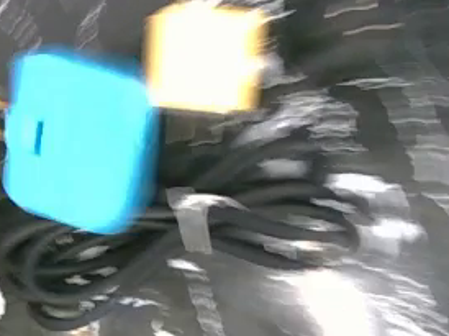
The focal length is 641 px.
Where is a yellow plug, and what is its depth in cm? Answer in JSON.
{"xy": [207, 58], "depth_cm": 28.1}
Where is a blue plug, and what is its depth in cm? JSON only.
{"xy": [78, 141], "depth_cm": 24.9}
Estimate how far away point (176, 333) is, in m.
0.314
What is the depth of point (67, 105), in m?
0.249
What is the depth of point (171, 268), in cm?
31.2
